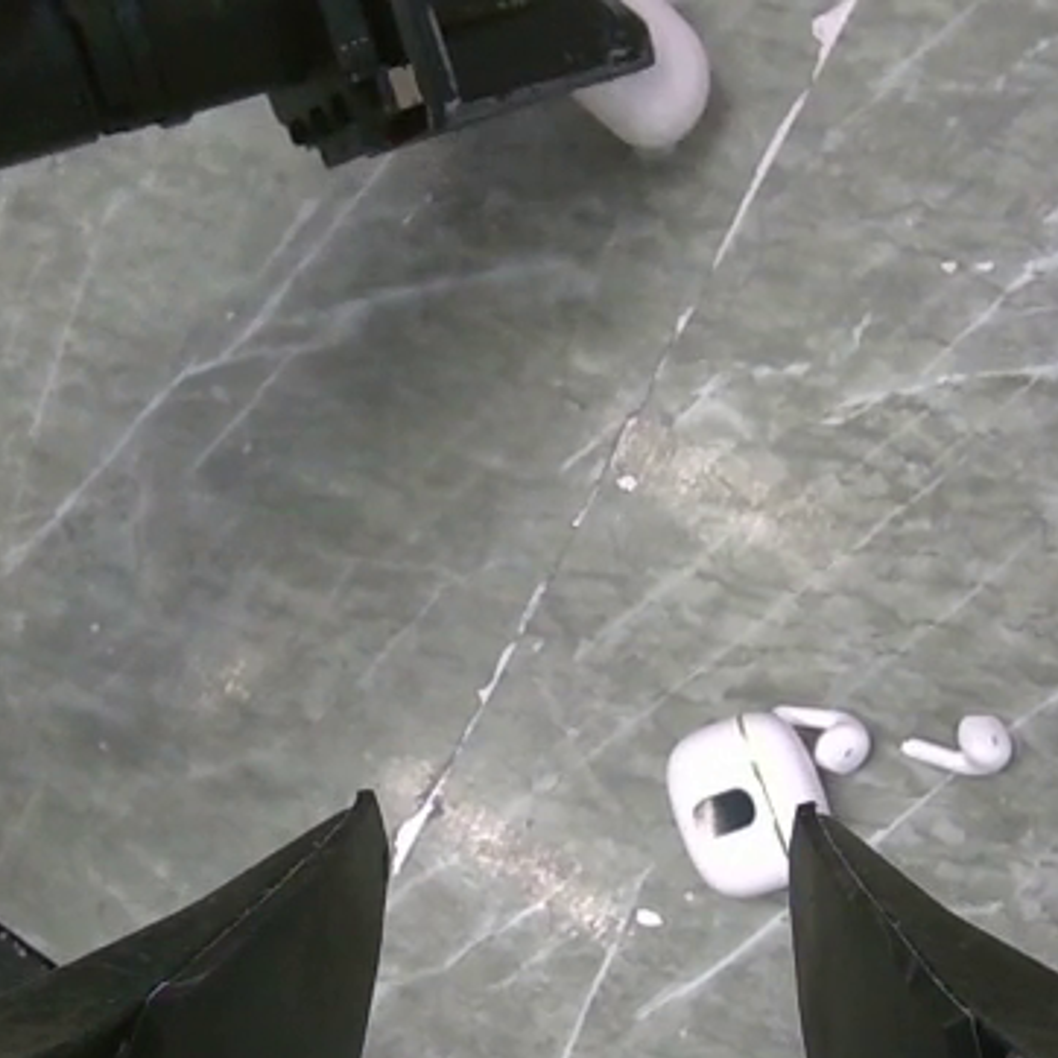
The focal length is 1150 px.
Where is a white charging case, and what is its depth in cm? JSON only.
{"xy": [740, 775], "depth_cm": 34.5}
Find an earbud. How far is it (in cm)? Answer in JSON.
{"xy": [989, 746], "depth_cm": 33.9}
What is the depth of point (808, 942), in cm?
13.2
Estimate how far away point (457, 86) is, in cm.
29.9
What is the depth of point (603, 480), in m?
0.383
